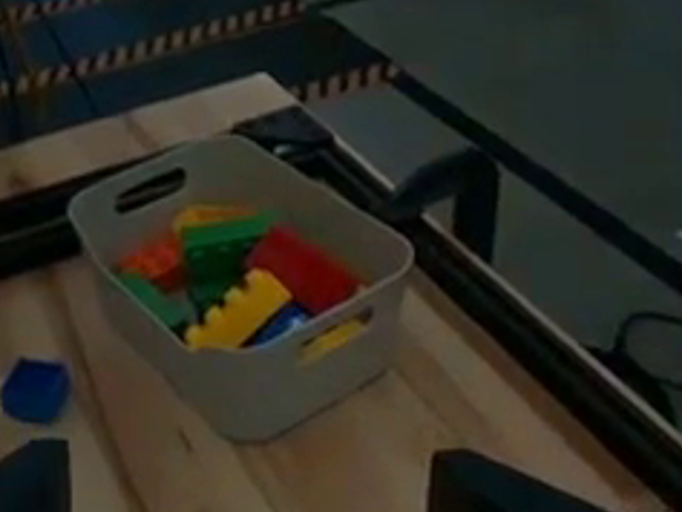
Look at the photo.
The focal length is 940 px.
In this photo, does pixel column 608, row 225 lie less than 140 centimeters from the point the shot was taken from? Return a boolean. False
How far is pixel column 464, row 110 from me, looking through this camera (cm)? About 247.4 centimeters.
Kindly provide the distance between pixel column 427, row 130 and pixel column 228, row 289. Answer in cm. About 185.3 centimeters.
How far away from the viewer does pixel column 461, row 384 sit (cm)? About 57.2 centimeters.
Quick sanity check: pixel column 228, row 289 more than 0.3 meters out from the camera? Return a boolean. True
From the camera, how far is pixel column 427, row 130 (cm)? About 239.0 centimeters.
